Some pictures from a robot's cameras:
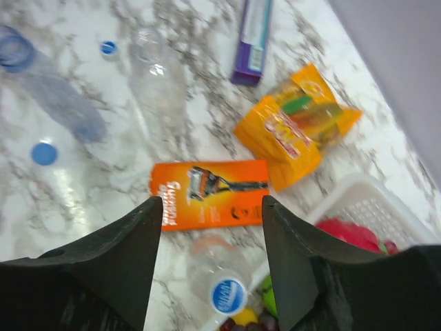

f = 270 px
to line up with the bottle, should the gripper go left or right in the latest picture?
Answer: left
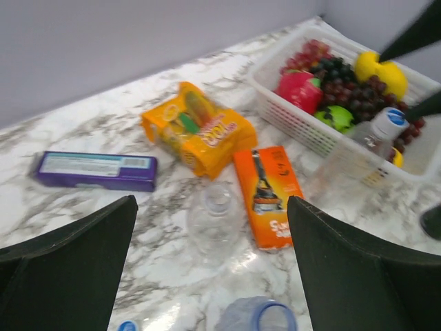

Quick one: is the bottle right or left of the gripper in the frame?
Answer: right
